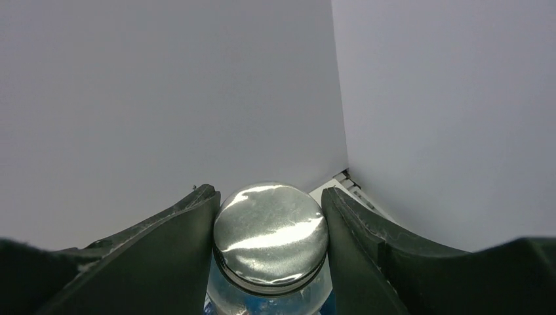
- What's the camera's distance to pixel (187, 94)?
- 44.1 centimeters
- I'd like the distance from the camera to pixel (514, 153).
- 32.5 centimeters
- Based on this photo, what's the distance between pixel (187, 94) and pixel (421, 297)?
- 43.9 centimeters
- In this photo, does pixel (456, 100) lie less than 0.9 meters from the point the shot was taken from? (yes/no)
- Yes
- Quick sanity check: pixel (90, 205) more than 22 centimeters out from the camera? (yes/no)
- Yes
